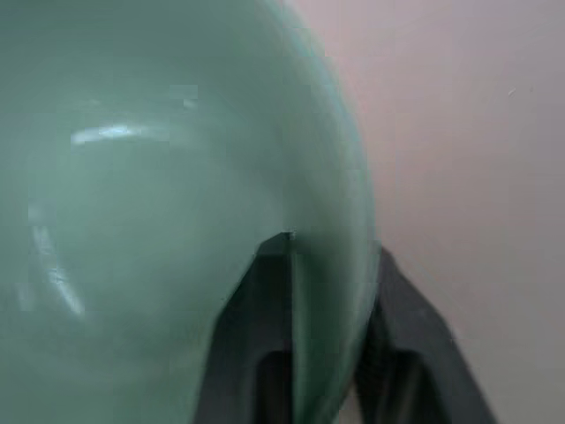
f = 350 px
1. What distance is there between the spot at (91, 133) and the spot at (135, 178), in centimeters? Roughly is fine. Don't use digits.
two centimetres
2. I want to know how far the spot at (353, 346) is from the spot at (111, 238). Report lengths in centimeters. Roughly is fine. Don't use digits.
nine centimetres
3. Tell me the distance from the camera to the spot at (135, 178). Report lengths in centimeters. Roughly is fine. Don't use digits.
eleven centimetres
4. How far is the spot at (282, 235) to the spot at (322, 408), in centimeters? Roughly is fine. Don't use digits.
four centimetres
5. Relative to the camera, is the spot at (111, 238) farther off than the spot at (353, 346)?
yes
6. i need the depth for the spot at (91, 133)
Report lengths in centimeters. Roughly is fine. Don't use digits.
eleven centimetres
